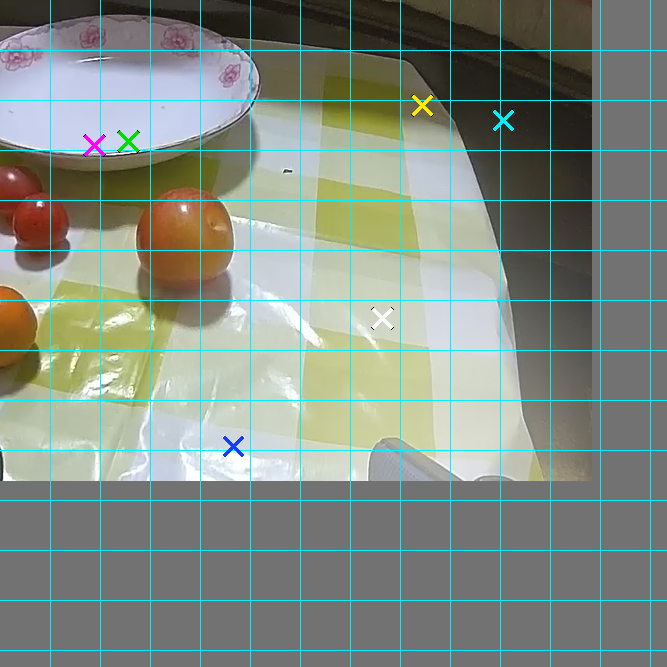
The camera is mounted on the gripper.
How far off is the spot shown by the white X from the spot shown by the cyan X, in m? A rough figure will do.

roughly 0.25 m

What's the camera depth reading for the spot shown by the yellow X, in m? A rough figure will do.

roughly 0.42 m

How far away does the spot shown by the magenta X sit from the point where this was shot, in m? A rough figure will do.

roughly 0.32 m

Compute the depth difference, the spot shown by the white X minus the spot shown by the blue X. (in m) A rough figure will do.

roughly 0.06 m

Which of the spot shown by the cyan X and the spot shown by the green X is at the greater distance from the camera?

the spot shown by the cyan X

